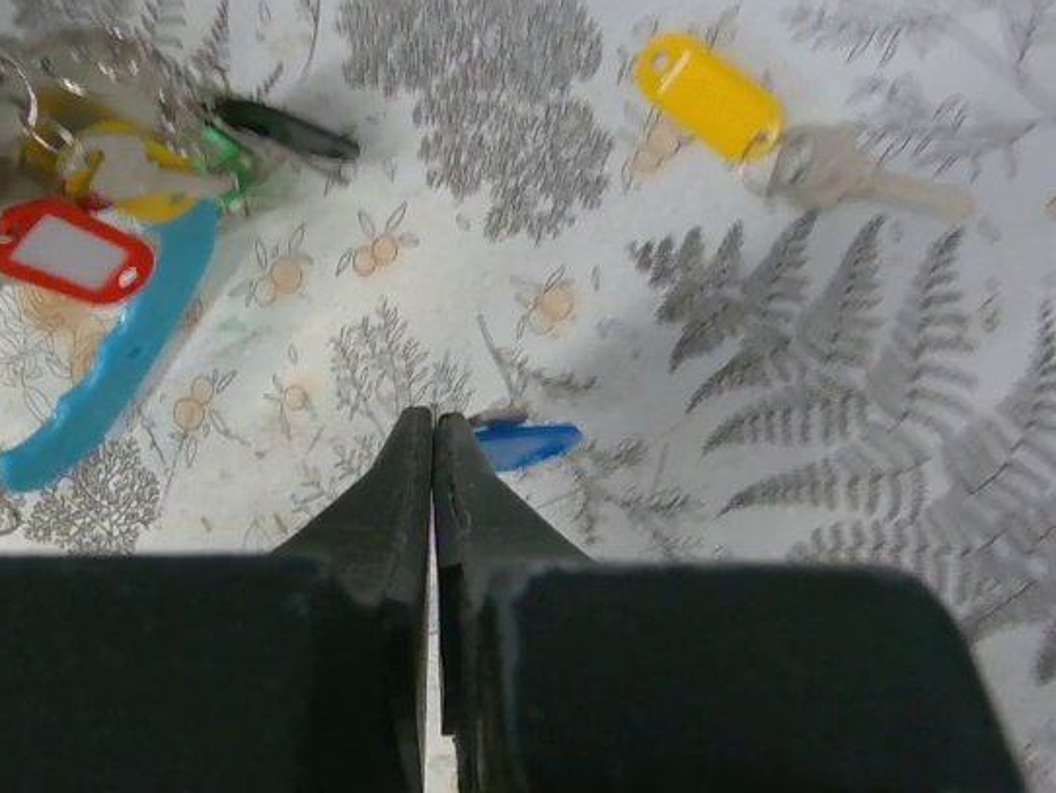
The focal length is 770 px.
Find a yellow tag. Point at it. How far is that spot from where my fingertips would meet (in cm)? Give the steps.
Where the fingertips would meet: at (436, 429), depth ≈ 14.9 cm
Yellow tag: at (712, 100), depth ≈ 22.1 cm
Forward = object depth − fingertip depth = 22.1 − 14.9 = 7.2 cm
Right of the fingertips ≈ 8.0 cm
Down from the fingertips ≈ -8.7 cm
Total distance = √(forward² + right² + down²) = √(7.2² + 8.0² + (-8.7)²) = 13.8 cm
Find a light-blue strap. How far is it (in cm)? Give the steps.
Position in the image: (88, 412)
Opposite edges: (23, 491), (212, 205)
Apparent size = √((212 − 23)² + (491 − 205)²) = 343 px
True size ≈ 10.7 cm
Distance from the camera = focal length × true size ÷ apparent size = 770 × 10.7 ÷ 343 = 24.0 cm
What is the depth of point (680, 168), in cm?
23.2
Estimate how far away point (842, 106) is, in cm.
22.1
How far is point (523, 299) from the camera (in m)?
0.241
